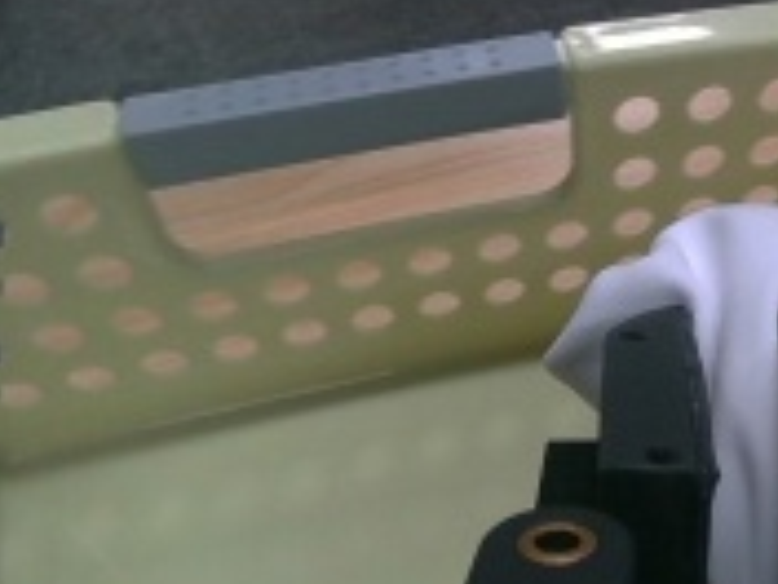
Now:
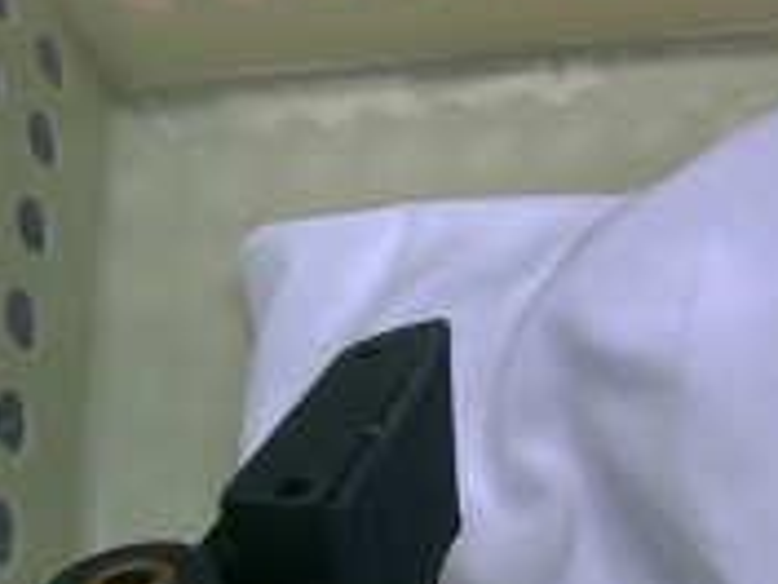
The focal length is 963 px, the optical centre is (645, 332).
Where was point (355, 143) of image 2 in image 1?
[196, 483]
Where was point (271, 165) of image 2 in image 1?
[128, 511]
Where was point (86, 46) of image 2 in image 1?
out of view
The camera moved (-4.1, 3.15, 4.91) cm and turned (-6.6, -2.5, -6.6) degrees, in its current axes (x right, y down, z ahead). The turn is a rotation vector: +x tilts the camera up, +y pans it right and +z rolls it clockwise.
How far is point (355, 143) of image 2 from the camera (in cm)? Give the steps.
Match in image 1: (196, 483)
Lens distortion: small
Corrected for the turn = (196, 483) rotated by (6.6, 2.5, 6.6) degrees = (242, 321)
Shift in y = 321 - 143 = 178 px
Pixels from centre = 321 - 332 = -11 px
Depth = (focal length * move down - pixels from centre * move ahead) / shift = (963 * 3.15 - (-11) * 4.91) / 178 = (3033.45 - (-54.01)) / 178 = 3087.46 / 178 = 17.3 cm
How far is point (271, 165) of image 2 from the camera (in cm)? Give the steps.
Match in image 1: (128, 511)
Lens distortion: small
Corrected for the turn = (128, 511) rotated by (6.6, 2.5, 6.6) degrees = (176, 340)
Shift in y = 340 - 165 = 175 px
Pixels from centre = 340 - 332 = 8 px
Depth = (focal length * move down - pixels from centre * move ahead) / shift = (963 * 3.15 - 8 * 4.91) / 175 = (3033.45 - 39.28) / 175 = 2994.17 / 175 = 17.1 cm
